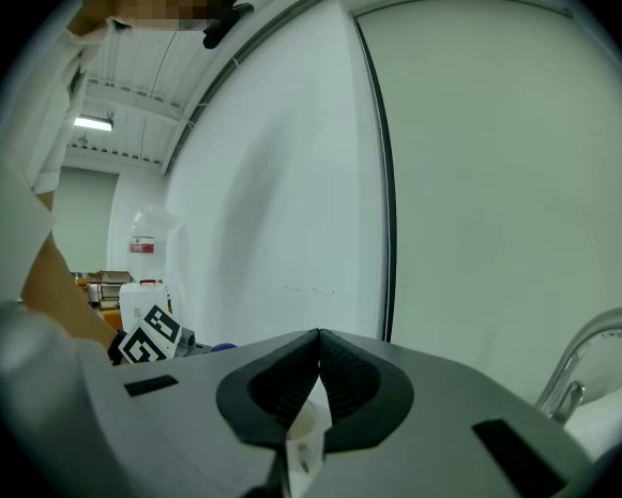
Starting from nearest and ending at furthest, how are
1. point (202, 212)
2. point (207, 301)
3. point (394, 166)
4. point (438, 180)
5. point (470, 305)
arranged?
point (470, 305) → point (438, 180) → point (394, 166) → point (207, 301) → point (202, 212)

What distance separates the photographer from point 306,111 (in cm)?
31.1

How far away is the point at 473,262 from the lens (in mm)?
232

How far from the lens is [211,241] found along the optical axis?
56.5 cm

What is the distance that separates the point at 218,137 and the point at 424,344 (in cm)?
115.7

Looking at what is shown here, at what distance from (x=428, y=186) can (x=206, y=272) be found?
0.775 metres

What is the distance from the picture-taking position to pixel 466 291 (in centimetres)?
23.5

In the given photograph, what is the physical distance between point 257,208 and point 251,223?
4.2 cm

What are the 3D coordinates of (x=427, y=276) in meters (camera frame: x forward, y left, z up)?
(0.285, -0.242, -0.057)

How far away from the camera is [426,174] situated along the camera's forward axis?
0.975ft

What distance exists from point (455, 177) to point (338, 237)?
0.304 meters

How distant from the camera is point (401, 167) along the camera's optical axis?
0.330 metres

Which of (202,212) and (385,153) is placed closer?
(385,153)

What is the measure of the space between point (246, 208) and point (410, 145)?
451mm

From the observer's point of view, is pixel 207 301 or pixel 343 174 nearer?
pixel 343 174

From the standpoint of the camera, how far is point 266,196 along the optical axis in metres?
0.366

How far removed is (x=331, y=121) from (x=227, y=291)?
1.693 feet

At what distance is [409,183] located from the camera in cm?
31.9

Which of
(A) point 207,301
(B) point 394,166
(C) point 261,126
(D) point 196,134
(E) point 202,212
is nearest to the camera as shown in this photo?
(B) point 394,166

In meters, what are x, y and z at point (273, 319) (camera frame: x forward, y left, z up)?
(0.323, 0.081, -0.149)

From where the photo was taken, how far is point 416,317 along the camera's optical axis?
288 mm

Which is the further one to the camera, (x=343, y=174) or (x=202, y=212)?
(x=202, y=212)

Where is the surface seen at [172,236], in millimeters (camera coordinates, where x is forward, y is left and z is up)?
(1071, 1088, 106)
